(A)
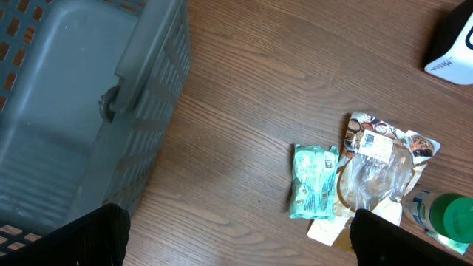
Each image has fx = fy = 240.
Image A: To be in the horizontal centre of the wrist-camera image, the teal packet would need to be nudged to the left.
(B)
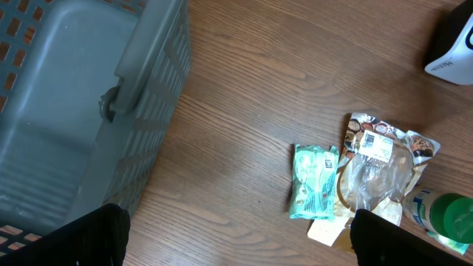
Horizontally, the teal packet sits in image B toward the right.
